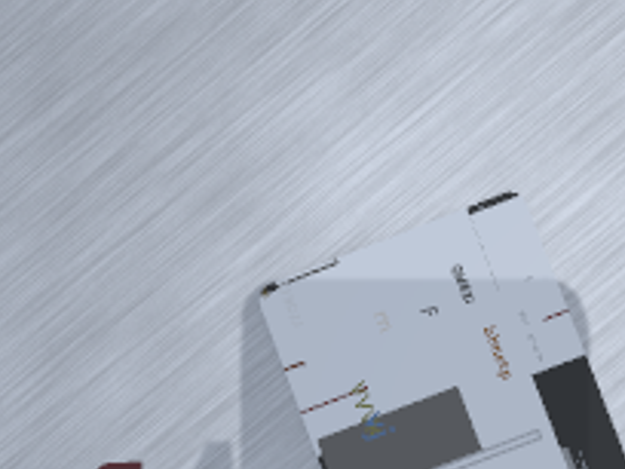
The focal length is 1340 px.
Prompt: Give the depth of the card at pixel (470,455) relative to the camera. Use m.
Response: 0.250

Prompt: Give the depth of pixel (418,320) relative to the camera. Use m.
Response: 0.253

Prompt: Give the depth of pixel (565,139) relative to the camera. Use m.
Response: 0.251

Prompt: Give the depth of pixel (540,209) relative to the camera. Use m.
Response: 0.251

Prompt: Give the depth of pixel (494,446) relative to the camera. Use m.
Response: 0.250

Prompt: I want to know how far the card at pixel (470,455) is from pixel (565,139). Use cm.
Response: 6.2

